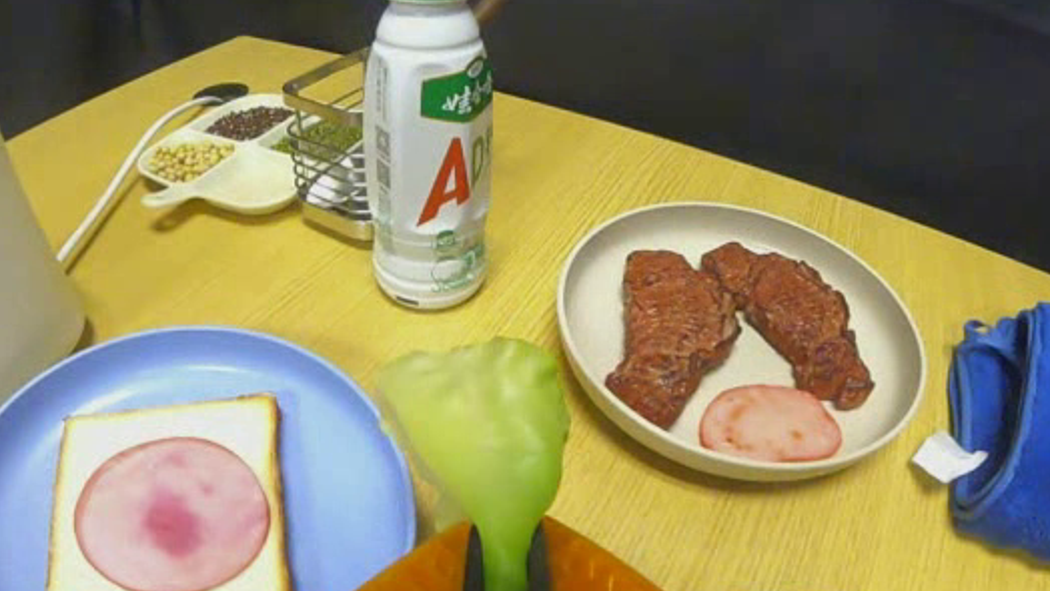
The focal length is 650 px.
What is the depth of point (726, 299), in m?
0.338
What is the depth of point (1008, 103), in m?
0.407
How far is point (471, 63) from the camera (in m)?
0.278
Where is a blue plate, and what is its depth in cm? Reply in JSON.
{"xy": [351, 485], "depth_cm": 24.1}
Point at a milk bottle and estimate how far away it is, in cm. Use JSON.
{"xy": [431, 145], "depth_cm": 29.4}
